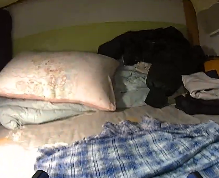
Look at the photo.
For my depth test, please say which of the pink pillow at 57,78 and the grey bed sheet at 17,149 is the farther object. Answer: The pink pillow.
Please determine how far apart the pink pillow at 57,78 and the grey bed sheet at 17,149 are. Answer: 37.7 centimetres.
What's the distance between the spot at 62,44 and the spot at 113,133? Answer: 84.4 centimetres.
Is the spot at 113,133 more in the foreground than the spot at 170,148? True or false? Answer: False.
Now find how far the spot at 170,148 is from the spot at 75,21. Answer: 107.8 centimetres.
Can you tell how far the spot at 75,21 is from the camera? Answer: 111.3 centimetres.
